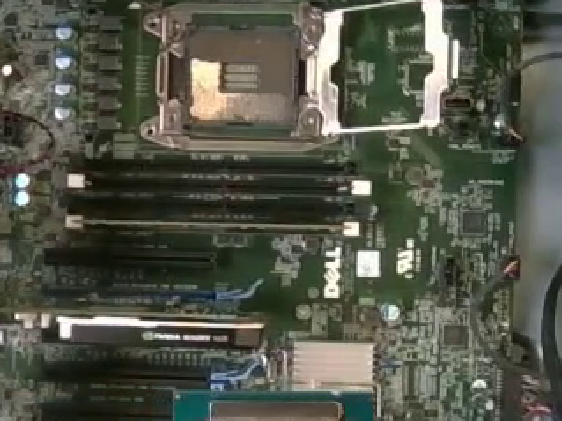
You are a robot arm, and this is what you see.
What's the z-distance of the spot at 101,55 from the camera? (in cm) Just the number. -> 36.5
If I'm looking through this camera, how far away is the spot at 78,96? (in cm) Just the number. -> 36.5
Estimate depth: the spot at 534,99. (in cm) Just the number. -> 39.2
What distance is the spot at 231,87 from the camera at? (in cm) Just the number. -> 36.7
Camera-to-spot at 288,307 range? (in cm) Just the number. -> 36.5
